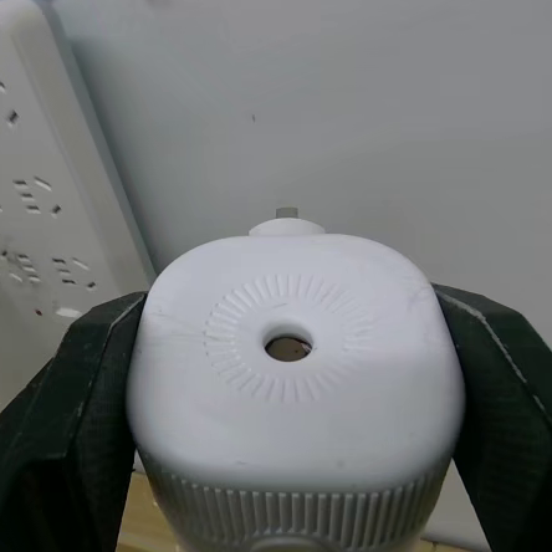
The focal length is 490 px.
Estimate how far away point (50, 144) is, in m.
0.182
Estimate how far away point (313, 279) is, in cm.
9.0
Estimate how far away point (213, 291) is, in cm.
9.0
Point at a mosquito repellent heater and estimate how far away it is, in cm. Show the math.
Position in the image: (297, 391)
Edges: (128, 386), (461, 383)
Apparent size = √((461 - 128)² + (386 - 383)²) = 333 px
Physical size ≈ 5.2 cm
Distance = focal length × physical size / apparent size = 490 × 5.2 / 333 = 7.7 cm
